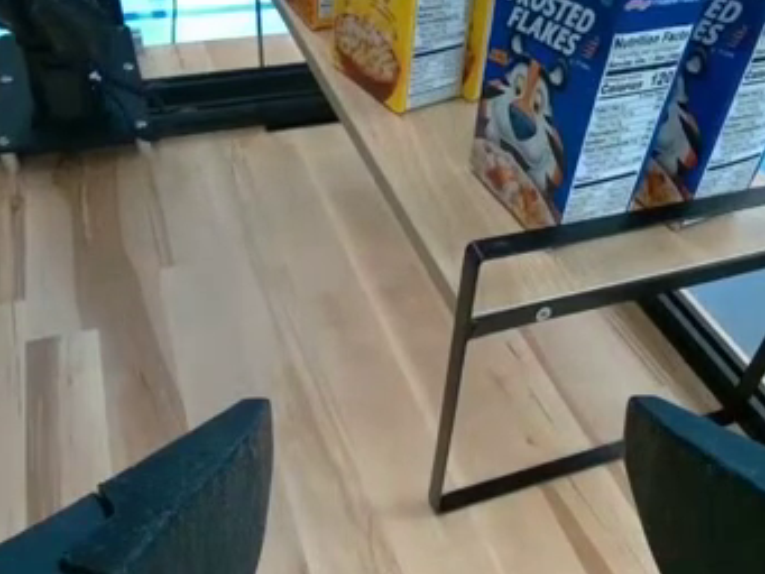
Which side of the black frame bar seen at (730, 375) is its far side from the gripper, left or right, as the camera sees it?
Right
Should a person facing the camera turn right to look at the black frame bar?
No
